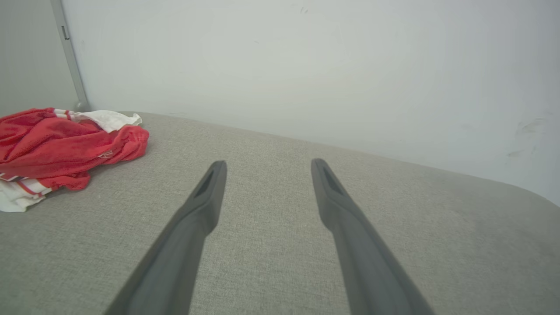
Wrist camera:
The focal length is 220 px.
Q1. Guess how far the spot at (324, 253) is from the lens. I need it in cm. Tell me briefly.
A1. The spot at (324, 253) has a depth from the camera of 23.9 cm.

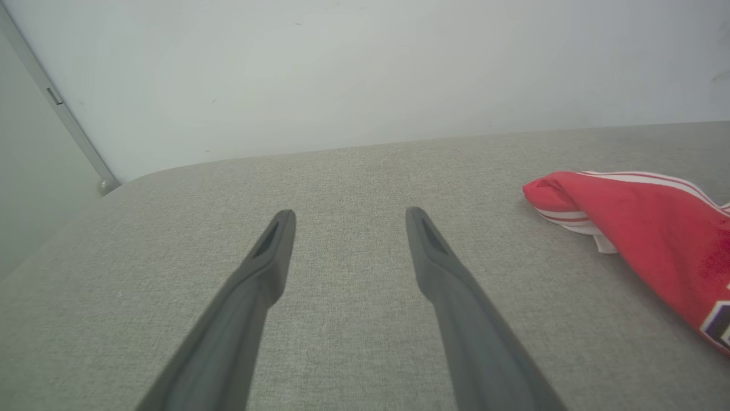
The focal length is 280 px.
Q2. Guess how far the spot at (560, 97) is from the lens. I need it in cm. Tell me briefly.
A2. The spot at (560, 97) has a depth from the camera of 56.3 cm.

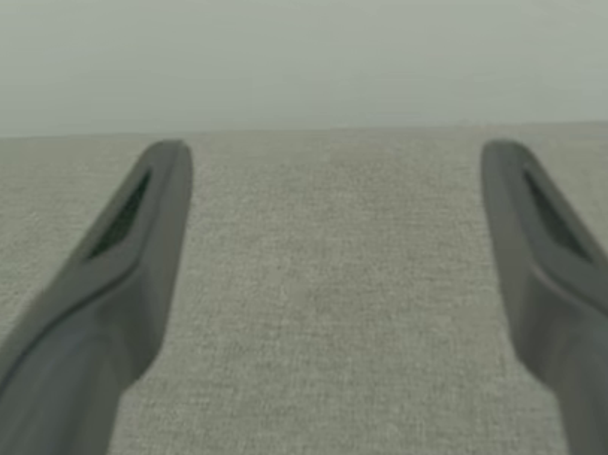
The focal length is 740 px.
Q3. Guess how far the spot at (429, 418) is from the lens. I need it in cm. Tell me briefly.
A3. The spot at (429, 418) has a depth from the camera of 27.1 cm.

